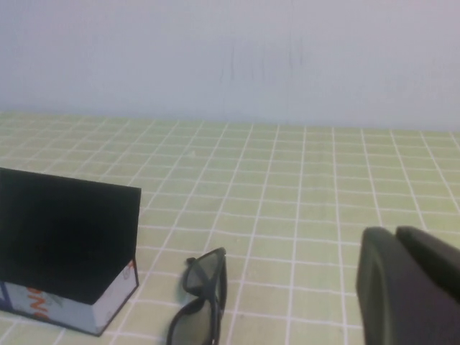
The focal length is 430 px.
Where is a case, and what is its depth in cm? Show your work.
Location: (65, 245)
Edge pixels: (68, 327), (70, 178)
Size in the image = √((70 - 68)² + (327 - 178)²) = 149 px
Actual size ≈ 13.6 cm
Depth = focal length × actual size / size in the image = 430 × 13.6 / 149 = 39.2 cm
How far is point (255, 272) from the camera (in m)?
0.452
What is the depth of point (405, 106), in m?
0.772
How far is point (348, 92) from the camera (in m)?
0.778
